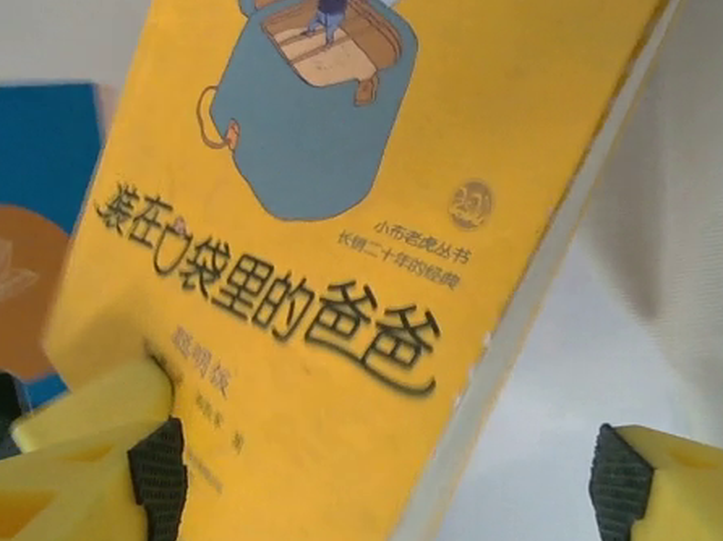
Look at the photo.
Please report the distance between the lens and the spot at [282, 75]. about 149 millimetres
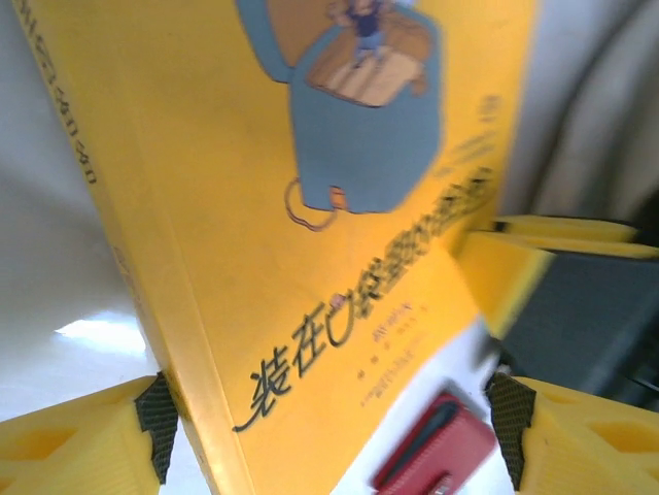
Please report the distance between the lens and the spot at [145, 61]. about 66 millimetres
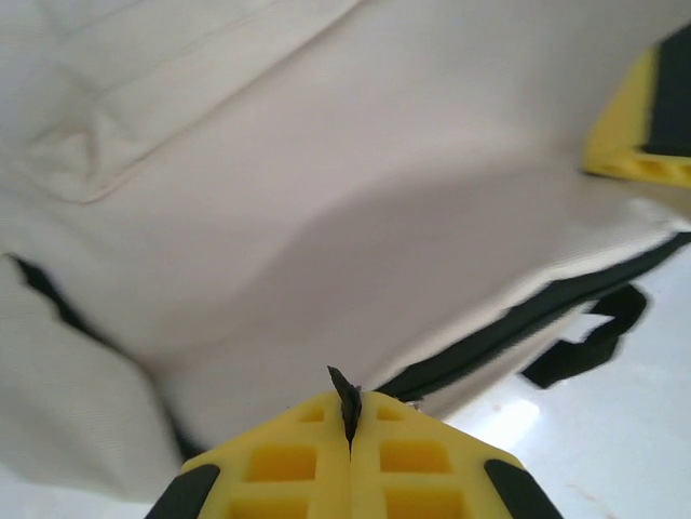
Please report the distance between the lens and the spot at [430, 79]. about 190 millimetres
